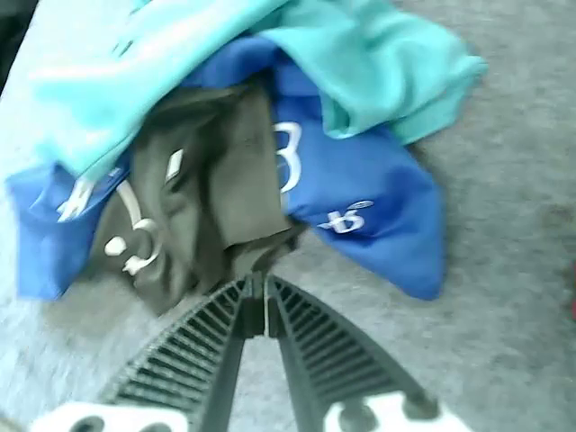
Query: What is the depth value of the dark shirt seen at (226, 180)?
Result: about 250 mm
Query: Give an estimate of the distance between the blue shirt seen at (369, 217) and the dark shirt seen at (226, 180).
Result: about 91 mm
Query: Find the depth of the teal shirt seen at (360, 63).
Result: about 238 mm
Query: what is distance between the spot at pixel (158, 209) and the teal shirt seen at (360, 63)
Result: about 144 mm
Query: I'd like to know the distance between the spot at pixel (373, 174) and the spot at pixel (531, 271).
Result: about 115 mm
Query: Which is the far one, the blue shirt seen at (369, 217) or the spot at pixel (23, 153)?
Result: the spot at pixel (23, 153)
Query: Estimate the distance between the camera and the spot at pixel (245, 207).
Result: about 245 mm
